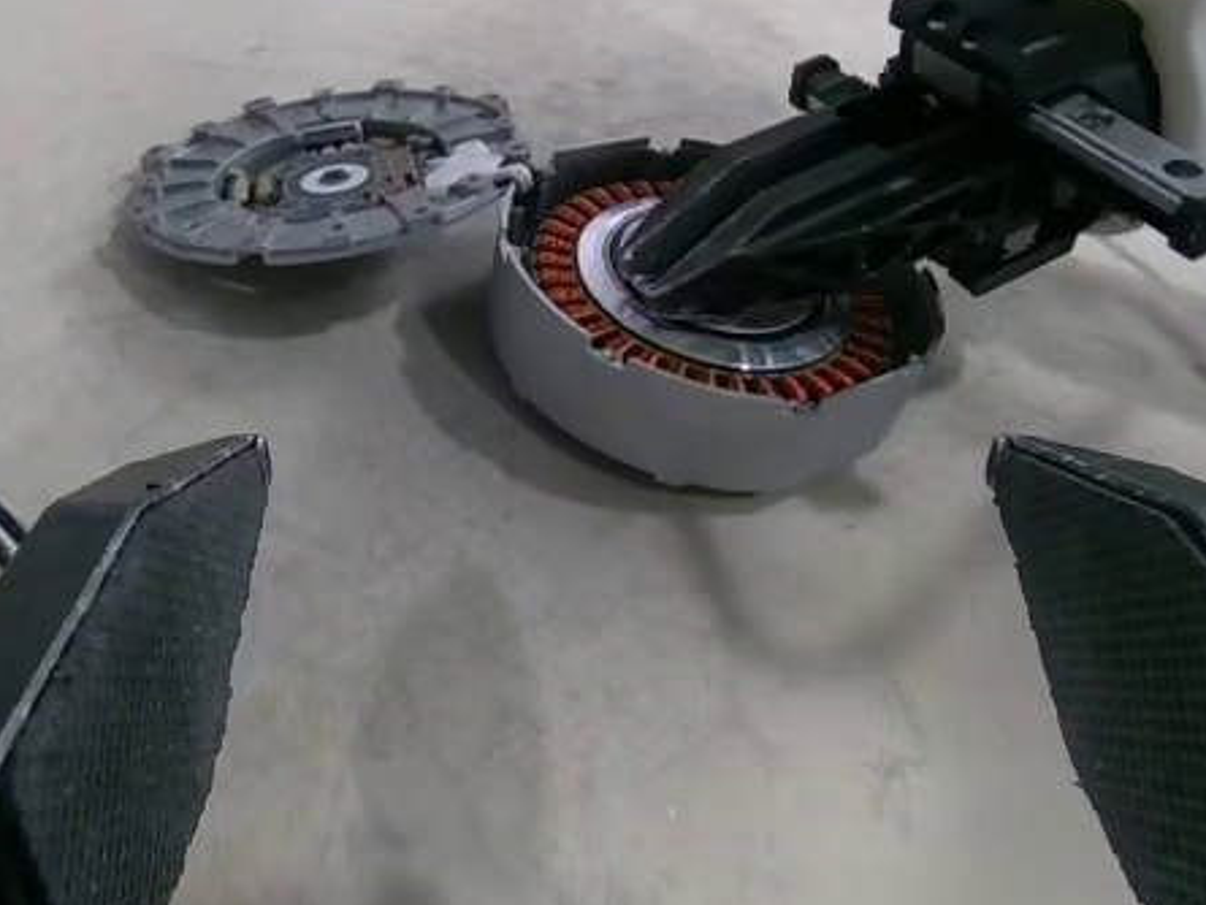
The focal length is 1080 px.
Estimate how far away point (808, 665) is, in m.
0.181
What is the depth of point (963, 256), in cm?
21.7
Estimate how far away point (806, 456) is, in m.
0.204
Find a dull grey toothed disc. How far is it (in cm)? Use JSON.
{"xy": [329, 174], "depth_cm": 24.5}
